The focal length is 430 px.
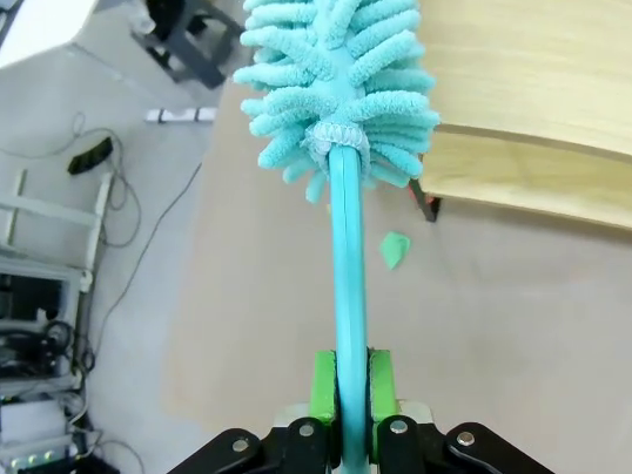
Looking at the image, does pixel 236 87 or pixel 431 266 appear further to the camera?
pixel 236 87

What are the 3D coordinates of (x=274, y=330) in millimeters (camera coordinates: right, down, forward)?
(-62, 138, 620)

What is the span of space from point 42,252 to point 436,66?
2462 millimetres

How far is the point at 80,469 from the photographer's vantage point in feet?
5.140

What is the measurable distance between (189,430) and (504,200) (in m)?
1.642

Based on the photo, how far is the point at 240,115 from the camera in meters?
0.697

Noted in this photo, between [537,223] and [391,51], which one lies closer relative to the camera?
[391,51]

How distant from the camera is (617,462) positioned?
0.418 meters

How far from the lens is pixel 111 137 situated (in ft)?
6.698

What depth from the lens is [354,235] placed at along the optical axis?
0.124m

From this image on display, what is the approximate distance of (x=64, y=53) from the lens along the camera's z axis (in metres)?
2.433

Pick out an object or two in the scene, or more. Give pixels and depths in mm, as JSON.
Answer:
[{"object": "duster", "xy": [348, 258], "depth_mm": 124}]

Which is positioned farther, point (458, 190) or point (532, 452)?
point (532, 452)

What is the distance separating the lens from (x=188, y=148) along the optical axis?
183.3cm

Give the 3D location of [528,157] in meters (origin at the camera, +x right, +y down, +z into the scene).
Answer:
(0.207, -0.080, 0.379)

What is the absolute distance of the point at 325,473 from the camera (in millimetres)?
86

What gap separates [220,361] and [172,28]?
139.4 cm

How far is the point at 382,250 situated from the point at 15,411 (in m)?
1.960
